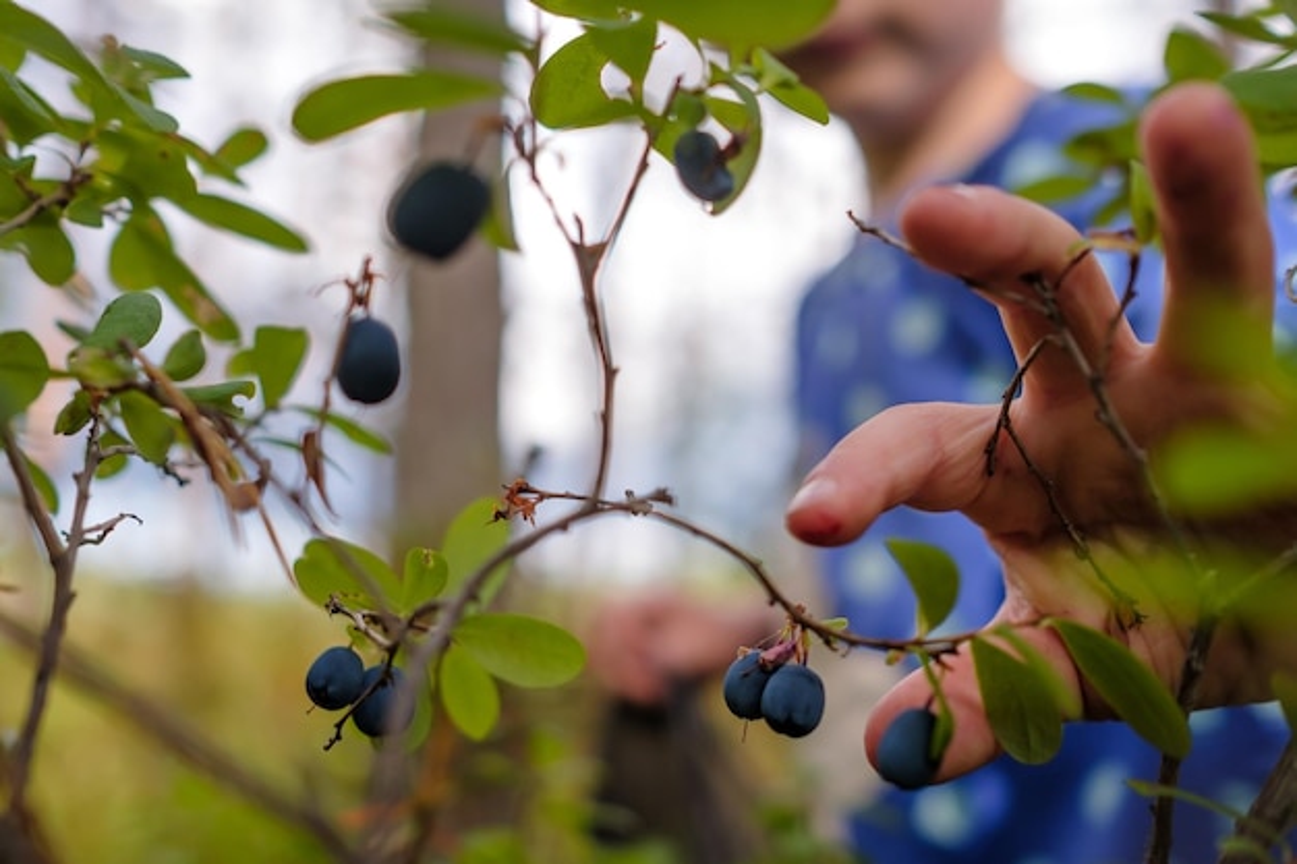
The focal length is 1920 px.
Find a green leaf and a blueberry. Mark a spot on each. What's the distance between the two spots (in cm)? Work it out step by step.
Green leaf: at (384, 100), depth ≈ 18.2 cm
Blueberry: at (438, 210), depth ≈ 21.7 cm
Difference in the image plane ≈ 0.7 cm
Depth difference = 21.7 - 18.2 = 3.5 cm
Straight-line distance = sqrt(difference in the image plane^2 + depth difference^2) = sqrt(0.7^2 + 3.5^2) = 3.6 cm
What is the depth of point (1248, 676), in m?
0.20
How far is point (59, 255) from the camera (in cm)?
20.9
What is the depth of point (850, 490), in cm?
17.7
